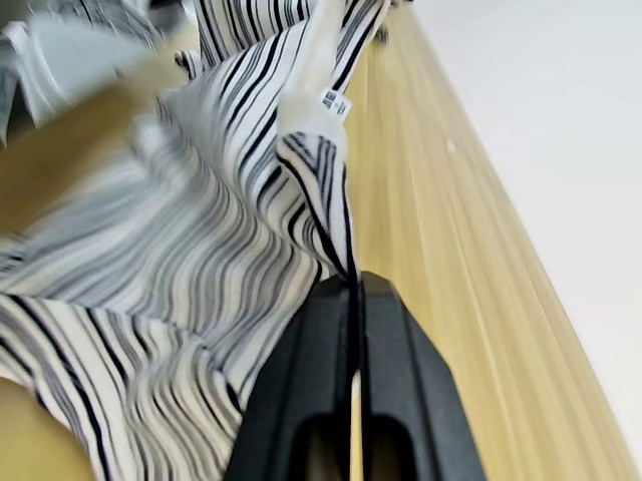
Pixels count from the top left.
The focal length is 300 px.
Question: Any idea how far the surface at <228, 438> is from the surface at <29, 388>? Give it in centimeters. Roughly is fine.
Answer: ~12 centimeters

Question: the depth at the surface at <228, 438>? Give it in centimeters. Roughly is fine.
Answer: ~19 centimeters

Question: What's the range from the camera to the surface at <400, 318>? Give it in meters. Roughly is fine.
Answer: ~0.07 meters

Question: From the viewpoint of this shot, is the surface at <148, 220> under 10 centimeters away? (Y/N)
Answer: N

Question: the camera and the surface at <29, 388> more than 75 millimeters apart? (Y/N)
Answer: Y

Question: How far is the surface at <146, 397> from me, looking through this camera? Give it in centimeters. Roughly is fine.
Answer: ~19 centimeters

